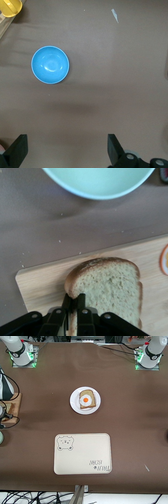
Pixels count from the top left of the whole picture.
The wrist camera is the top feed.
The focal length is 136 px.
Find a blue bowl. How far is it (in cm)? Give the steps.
Position in the image: (50, 64)
Edge pixels: (31, 64), (69, 64)
Apparent size = 69 - 31 = 38 px
Actual size: about 13.7 cm
Depth = focal length * actual size / apparent size = 136 * 13.7 / 38 = 49.0 cm
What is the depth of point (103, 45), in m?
0.52
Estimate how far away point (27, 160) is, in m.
0.61
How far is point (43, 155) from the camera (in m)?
0.61
